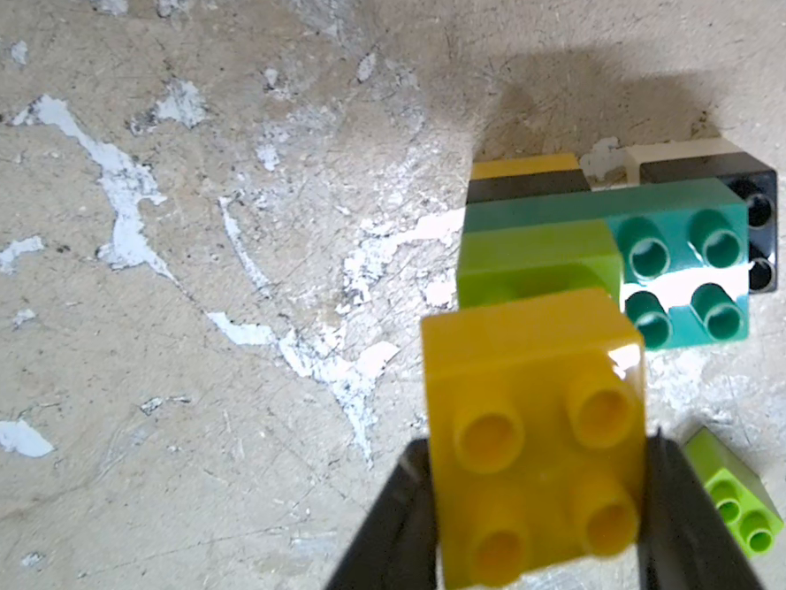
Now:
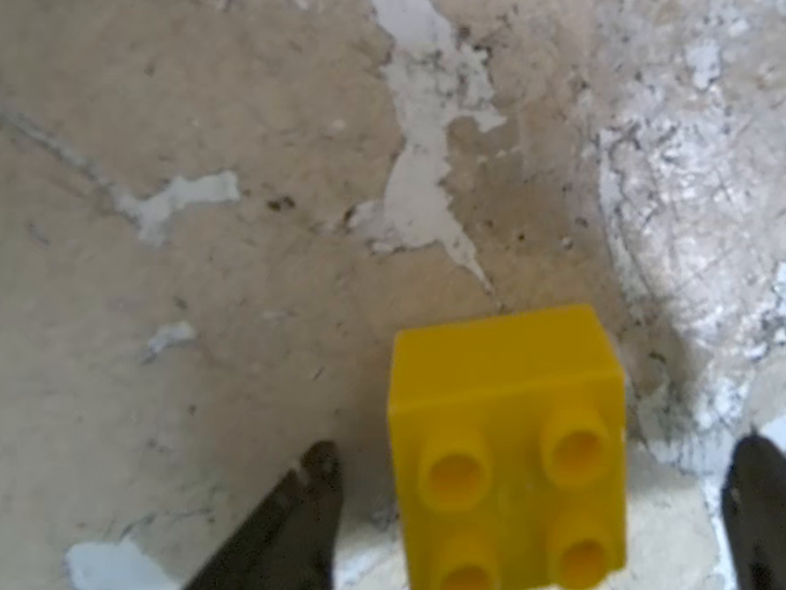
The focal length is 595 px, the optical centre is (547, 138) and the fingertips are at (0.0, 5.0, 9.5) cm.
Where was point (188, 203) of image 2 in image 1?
[20, 252]
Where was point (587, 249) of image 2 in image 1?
[227, 259]
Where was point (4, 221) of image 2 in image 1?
out of view
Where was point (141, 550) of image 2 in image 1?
[28, 425]
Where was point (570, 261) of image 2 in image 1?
[219, 266]
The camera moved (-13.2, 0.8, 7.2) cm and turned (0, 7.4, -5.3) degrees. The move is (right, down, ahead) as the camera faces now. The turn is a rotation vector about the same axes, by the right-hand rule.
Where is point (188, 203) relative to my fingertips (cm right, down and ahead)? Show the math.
In image 1: (20, 252)
Lens distortion: small
Without the rotation = (20, 252) rotated by (0, -7.4, 5.3) degrees = (-146, 208)
Parallax in x = -146 - 188 = -334 px
Pixels from centre = -146 - 547 = -693 px
Depth = (focal length × move right - pixels from centre × move ahead) / parallax = (595 × (-13.2) - (-693) × 7.2) / (-334) = (-7854 - (-4989.6)) / (-334) = -2864.4 / (-334) = 8.6 cm
Right of the camera = (x - centre x) × depth / focal length = (188 - 547) × 8.6 / 595 = -5.2 cm
Down from the camera = (y - centre y) × depth / focal length = (203 - 138) × 8.6 / 595 = 0.9 cm
From the fingertips = (right, down, depth) - fingertips = (-5.2, 0.9, 8.6) - (0.0, 5.0, 9.5) = (-5.2, -4.1, -0.9) cm
Would closing now pinch that exact spot? no
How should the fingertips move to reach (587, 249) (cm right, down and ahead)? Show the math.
In image 1: (227, 259)
Lens distortion: small
Without the rotation = (227, 259) rotated by (0, -7.4, 5.3) degrees = (109, 233)
Parallax in x = 109 - 587 = -478 px
Pixels from centre = 109 - 547 = -438 px
Depth = (focal length × move right - pixels from centre × move ahead) / parallax = (595 × (-13.2) - (-438) × 7.2) / (-478) = (-7854 - (-3153.6)) / (-478) = -4700.4 / (-478) = 9.8 cm
Right of the camera = (x - centre x) × depth / focal length = (587 - 547) × 9.8 / 595 = 0.7 cm
Down from the camera = (y - centre y) × depth / focal length = (249 - 138) × 9.8 / 595 = 1.8 cm
From the fingertips = (right, down, depth) - fingertips = (0.7, 1.8, 9.8) - (0.0, 5.0, 9.5) = (0.7, -3.2, 0.3) cm
Would closing now pinch that exact spot? no
